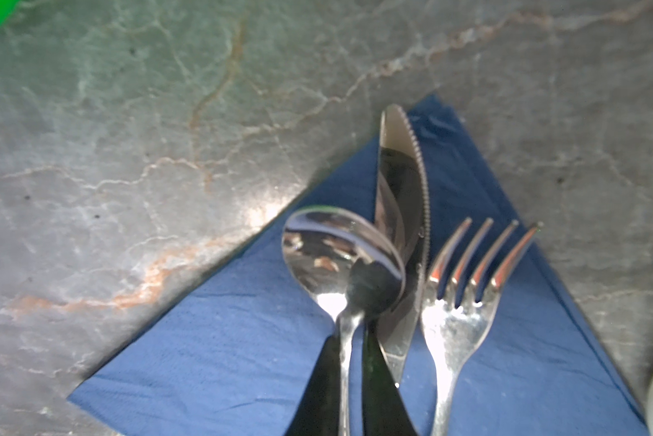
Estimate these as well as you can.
To center the napkin at pixel <204, 385> on the gripper's axis, what sideways and vertical motion is required in inches? left: 2.4; down: 1.5
Which way is the fork at pixel <456, 324> from the gripper, left or right? right
How much does the wrist need to advance for the fingertips to be even with the napkin at pixel <204, 385> in inches? Leave out the unit. 0.5
